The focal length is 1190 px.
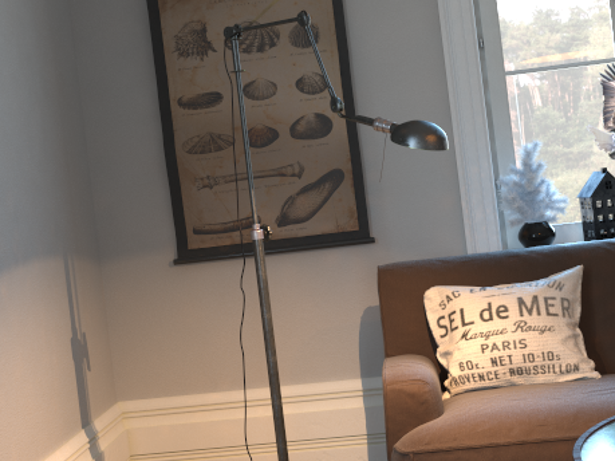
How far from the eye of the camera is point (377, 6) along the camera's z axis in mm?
4567

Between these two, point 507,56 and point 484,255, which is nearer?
point 484,255

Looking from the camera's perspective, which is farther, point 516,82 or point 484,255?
point 516,82

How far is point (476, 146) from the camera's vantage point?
455 centimetres

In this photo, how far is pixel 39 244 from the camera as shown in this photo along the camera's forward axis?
13.0 feet

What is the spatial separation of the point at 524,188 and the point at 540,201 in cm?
11

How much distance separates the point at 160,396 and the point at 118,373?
7.5 inches

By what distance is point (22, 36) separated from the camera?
4013 mm

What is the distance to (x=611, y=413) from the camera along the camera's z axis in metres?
3.30

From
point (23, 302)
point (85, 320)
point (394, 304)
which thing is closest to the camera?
point (23, 302)

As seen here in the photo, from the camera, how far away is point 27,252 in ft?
12.6

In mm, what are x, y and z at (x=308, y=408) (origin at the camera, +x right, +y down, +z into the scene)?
(4, 687, 4640)

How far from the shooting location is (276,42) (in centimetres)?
457

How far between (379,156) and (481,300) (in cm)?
97

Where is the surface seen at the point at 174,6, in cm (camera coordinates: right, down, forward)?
(-52, -87, 458)

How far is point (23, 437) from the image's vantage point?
11.9 ft

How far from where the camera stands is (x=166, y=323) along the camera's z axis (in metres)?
4.70

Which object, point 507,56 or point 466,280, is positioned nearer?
point 466,280

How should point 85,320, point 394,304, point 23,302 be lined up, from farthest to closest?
point 85,320 > point 394,304 > point 23,302

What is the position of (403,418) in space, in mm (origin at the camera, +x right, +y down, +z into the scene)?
(276, 541, 3461)

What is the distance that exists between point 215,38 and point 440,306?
4.74ft

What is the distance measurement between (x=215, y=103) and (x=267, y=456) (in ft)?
4.54

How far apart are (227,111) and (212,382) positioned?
1066 millimetres
